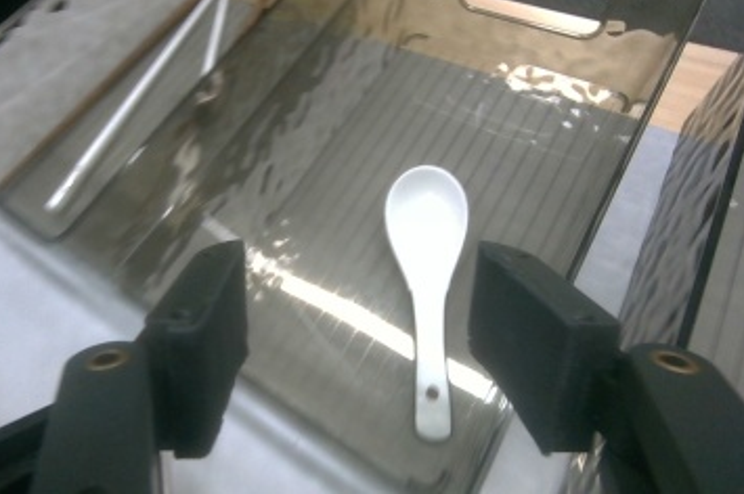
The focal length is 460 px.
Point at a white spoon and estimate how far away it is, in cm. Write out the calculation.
Location: (428, 208)
Endpoints: (427, 166), (427, 438)
Span in pixels = 438 − 166 = 272 px
Physical span ≈ 13.5 cm
Depth = focal length × physical span ÷ span in pixels = 460 × 13.5 ÷ 272 = 22.8 cm
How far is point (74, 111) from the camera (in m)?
0.338
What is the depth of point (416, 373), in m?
0.216
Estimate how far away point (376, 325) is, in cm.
23.7
